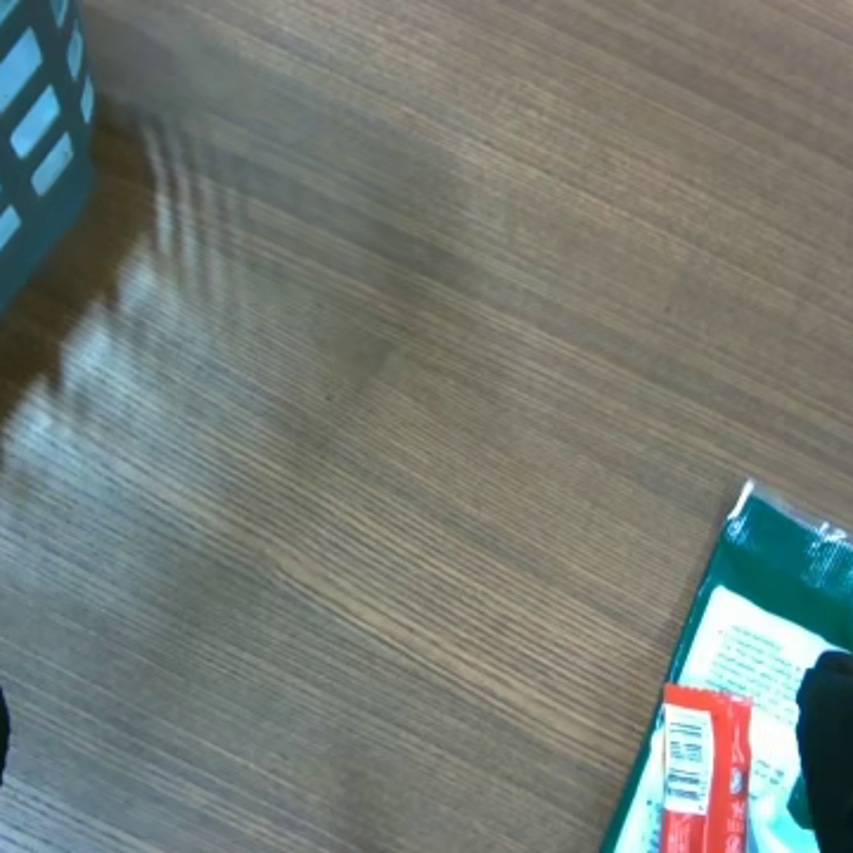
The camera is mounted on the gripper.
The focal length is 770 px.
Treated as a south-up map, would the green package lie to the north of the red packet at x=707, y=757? no
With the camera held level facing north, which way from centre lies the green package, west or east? east
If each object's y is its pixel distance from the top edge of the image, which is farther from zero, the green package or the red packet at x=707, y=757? the red packet
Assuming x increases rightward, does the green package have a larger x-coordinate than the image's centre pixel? yes
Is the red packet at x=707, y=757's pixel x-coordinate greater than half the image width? yes
